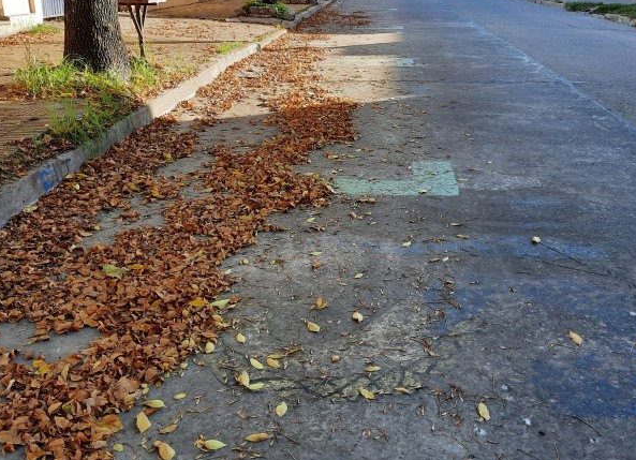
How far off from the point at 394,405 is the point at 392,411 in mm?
32

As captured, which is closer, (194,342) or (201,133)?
(194,342)

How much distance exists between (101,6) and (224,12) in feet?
37.6

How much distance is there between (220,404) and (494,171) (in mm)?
3500

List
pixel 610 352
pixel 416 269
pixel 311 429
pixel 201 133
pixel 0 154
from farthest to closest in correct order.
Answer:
1. pixel 201 133
2. pixel 0 154
3. pixel 416 269
4. pixel 610 352
5. pixel 311 429

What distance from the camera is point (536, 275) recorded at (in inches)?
134

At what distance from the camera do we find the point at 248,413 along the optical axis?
2405mm

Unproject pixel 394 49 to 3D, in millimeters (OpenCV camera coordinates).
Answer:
(1542, -3649, 12151)

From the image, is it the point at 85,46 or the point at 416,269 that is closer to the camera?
the point at 416,269

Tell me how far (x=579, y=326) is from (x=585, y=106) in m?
5.24

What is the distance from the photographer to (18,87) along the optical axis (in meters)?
6.81

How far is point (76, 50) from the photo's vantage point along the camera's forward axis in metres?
7.17

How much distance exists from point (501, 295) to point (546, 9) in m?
24.4

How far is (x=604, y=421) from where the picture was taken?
232 centimetres

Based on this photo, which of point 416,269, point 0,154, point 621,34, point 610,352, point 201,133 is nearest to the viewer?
point 610,352

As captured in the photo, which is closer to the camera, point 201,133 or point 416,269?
point 416,269

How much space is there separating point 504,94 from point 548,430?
649 cm

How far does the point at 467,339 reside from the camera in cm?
284

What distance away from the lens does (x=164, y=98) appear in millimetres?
7138

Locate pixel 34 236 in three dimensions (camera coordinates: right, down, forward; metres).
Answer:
(-1.83, 0.04, 3.90)

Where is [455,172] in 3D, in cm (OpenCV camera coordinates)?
(116, -49, 508)

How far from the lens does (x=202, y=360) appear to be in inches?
107

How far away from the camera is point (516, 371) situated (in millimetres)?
2611
